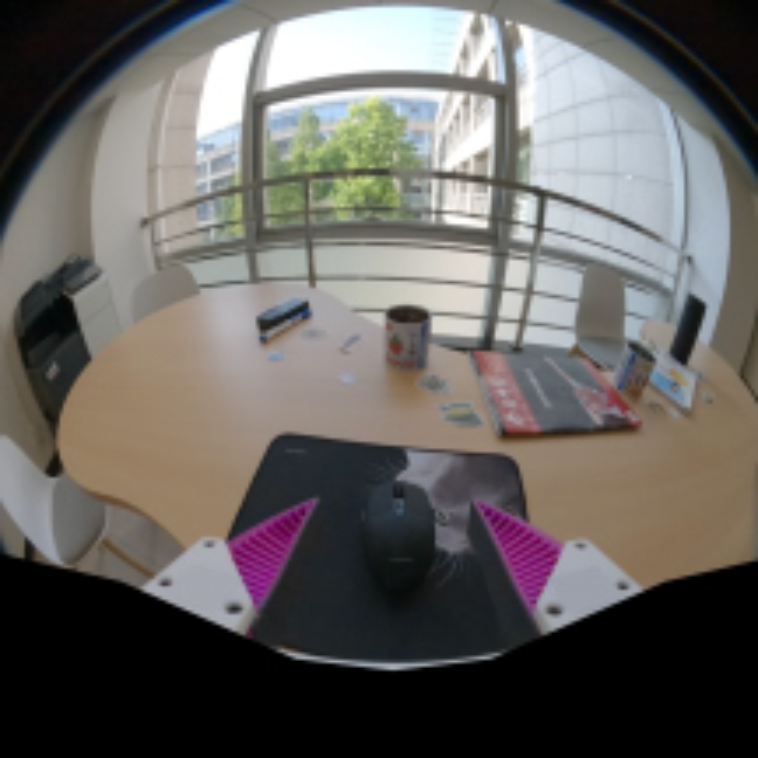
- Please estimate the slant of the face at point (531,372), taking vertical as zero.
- 89 degrees
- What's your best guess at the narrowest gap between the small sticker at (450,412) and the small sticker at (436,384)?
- 3.7 cm
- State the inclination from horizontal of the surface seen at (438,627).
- 0 degrees
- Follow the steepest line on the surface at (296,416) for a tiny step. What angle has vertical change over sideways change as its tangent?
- 0 degrees
